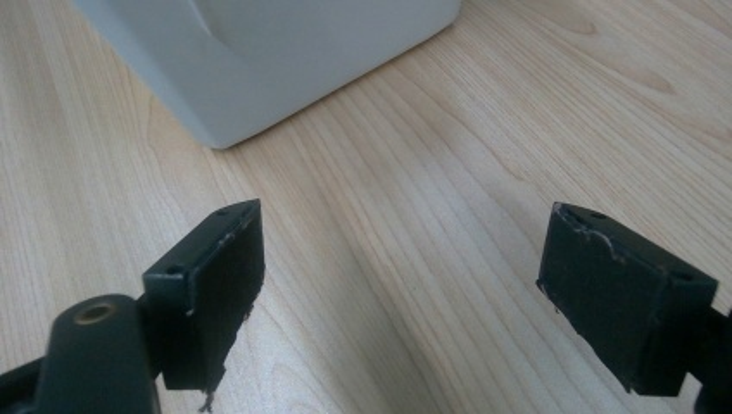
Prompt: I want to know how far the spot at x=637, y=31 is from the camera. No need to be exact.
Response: I'd estimate 0.20 m.

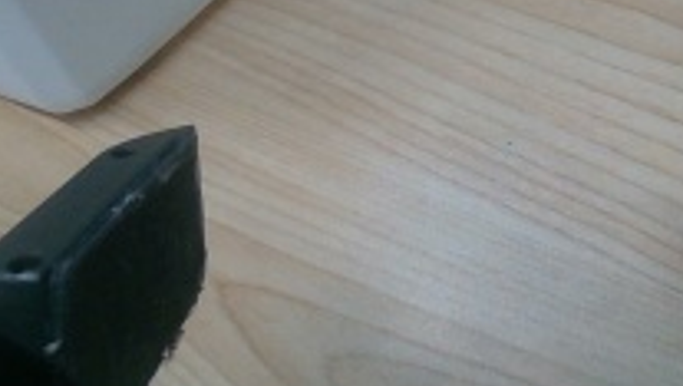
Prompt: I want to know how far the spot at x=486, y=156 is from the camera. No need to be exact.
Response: I'd estimate 0.16 m.

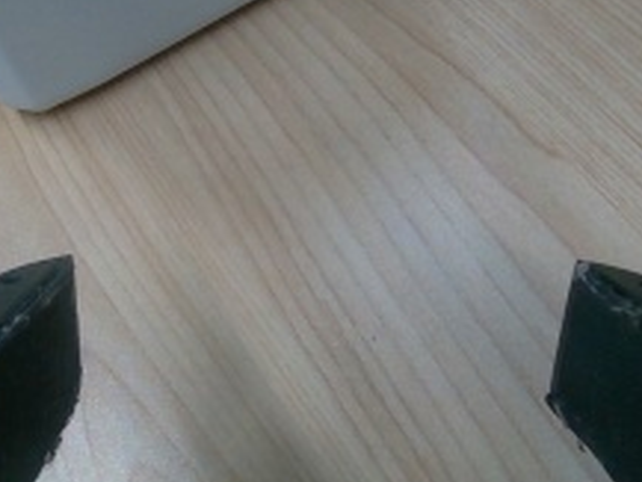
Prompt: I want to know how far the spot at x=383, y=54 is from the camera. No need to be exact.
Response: I'd estimate 0.19 m.

